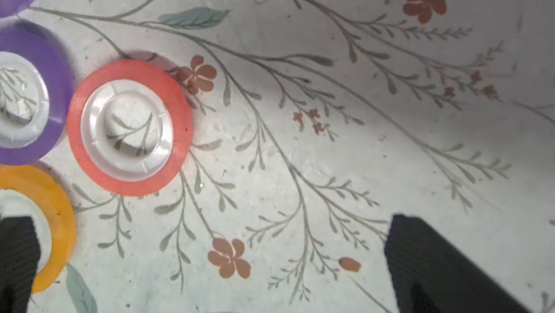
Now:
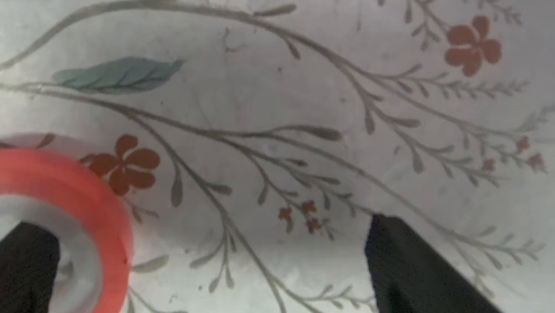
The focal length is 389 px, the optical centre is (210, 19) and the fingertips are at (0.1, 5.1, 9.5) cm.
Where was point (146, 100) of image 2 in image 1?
[208, 33]
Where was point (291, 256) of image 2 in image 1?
[303, 150]
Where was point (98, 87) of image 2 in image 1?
[182, 25]
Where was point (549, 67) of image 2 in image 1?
[488, 17]
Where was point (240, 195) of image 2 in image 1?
[267, 101]
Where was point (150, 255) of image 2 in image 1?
[210, 138]
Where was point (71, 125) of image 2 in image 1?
[166, 47]
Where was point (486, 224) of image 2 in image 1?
[455, 141]
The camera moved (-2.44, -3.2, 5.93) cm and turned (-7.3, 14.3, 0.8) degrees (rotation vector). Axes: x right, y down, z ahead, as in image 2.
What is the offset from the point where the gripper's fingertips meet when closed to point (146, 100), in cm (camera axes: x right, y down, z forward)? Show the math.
Match in image 1: (208, 33)
Lens distortion: small
With the camera's turn undone = (208, 33) rotated by (7.3, -14.3, -0.8) degrees = (108, -17)
Shift in y = -17 - 100 = -117 px
Pixels from centre = -17 - 19 = -36 px
Depth = (focal length * move down - pixels from centre * move ahead) / shift = (389 * (-3.2) - (-36) * 5.93) / (-117) = (-1244.8 - (-213.48)) / (-117) = -1031.32 / (-117) = 8.8 cm
Right of the camera = (x - centre x) * depth / focal length = (146 - 210) * 8.8 / 389 = -1.4 cm
Down from the camera = (y - centre y) * depth / focal length = (100 - 19) * 8.8 / 389 = 1.8 cm
Offset = (right, down, depth) - fingertips = (-1.4, 1.8, 8.8) - (0.1, 5.1, 9.5) = (-1.5, -3.3, -0.7) cm
Between the fingers? no
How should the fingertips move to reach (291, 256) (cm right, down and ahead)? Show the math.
Match in image 1: (303, 150)
Lens distortion: small
With the camera's turn undone = (303, 150) rotated by (7.3, -14.3, -0.8) degrees = (204, 93)
Shift in y = 93 - 256 = -163 px
Pixels from centre = 93 - 19 = 74 px
Depth = (focal length * move down - pixels from centre * move ahead) / shift = (389 * (-3.2) - 74 * 5.93) / (-163) = (-1244.8 - 438.82) / (-163) = -1683.62 / (-163) = 10.3 cm
Right of the camera: about 2.1 cm
Down from the camera: about 5.8 cm
Offset = (right, down, depth) - fingertips = (2.1, 5.8, 10.3) - (0.1, 5.1, 9.5) = (2.0, 0.7, 0.8) cm
Between the fingers? maybe
